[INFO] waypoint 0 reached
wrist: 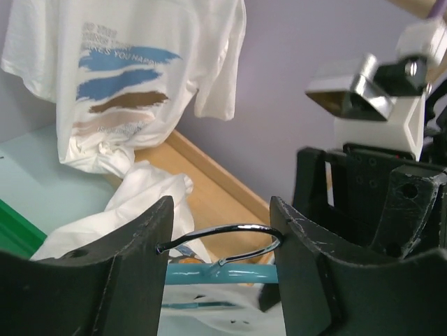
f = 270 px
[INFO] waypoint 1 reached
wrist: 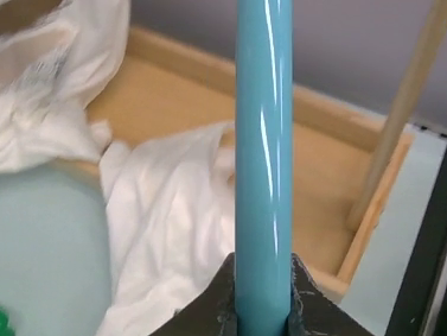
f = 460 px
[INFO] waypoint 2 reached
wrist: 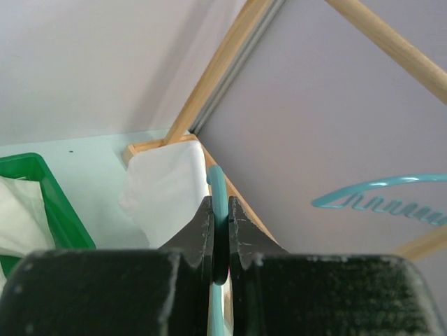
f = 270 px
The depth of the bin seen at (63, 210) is 50.8 centimetres.
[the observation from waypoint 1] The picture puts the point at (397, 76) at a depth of 66.8 centimetres.
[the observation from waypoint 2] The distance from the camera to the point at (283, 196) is 81.6 centimetres.
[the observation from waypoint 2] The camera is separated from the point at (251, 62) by 80.2 centimetres.
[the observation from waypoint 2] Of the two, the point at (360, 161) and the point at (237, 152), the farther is the point at (237, 152).
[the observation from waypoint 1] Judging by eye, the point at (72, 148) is 59.2 centimetres from the camera.
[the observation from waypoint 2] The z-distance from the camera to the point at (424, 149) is 57.4 centimetres.
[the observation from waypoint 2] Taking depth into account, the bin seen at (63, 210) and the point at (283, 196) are 56.6 centimetres apart.
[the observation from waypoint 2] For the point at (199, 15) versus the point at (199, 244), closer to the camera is the point at (199, 244).
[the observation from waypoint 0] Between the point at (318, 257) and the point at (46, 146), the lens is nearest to the point at (318, 257).
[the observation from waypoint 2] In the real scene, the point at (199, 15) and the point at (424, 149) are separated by 57.0 centimetres, point to point.
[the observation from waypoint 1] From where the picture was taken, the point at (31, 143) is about 59.3 centimetres away.
